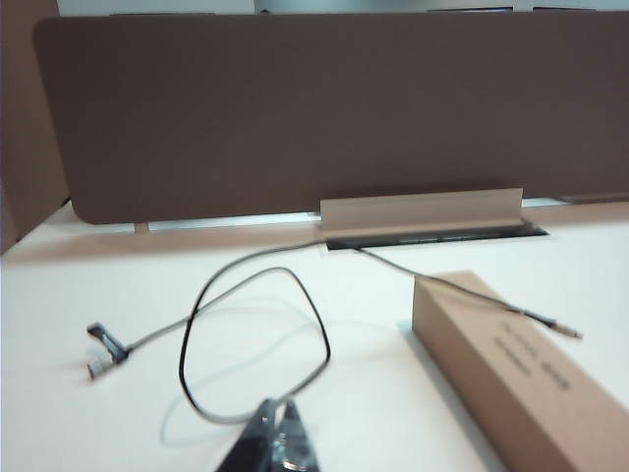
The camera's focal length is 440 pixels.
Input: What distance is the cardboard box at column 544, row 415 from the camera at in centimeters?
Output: 29.6 centimeters
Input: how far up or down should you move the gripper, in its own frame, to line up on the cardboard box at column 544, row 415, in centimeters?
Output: 16.7 centimeters down
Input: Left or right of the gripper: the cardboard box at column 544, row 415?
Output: Right
